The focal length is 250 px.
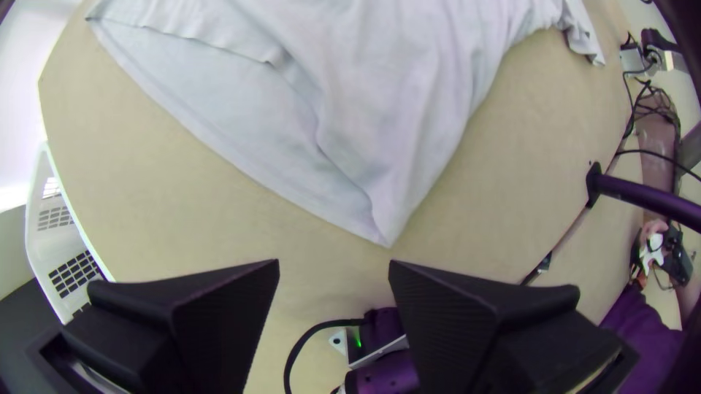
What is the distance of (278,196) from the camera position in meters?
0.21

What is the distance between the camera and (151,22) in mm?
169

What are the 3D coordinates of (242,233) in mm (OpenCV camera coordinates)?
(-83, 28, 218)

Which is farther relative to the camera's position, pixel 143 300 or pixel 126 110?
pixel 126 110

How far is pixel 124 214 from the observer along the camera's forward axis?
0.22m

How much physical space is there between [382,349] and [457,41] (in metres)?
0.27

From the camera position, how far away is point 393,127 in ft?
0.65

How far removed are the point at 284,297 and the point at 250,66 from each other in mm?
217

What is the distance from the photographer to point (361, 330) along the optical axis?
216mm

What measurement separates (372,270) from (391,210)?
5.9 cm

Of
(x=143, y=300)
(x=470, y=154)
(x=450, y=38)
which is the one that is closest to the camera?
(x=143, y=300)

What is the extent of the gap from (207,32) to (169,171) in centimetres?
13.9

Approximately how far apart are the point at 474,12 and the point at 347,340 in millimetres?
339

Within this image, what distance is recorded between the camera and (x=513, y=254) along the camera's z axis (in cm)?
22.4

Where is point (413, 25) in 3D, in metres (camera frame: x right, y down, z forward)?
(0.069, -0.151, 0.169)

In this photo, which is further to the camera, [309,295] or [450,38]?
[309,295]

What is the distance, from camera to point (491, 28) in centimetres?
16.1

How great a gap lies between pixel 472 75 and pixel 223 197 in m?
0.25

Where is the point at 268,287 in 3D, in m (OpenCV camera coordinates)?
(-0.026, 0.034, 0.095)

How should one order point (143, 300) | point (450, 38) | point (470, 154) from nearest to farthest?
point (143, 300) → point (450, 38) → point (470, 154)

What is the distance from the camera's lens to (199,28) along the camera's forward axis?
0.17 m

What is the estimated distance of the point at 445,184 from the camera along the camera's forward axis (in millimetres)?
209

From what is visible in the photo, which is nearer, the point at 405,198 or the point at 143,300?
the point at 143,300
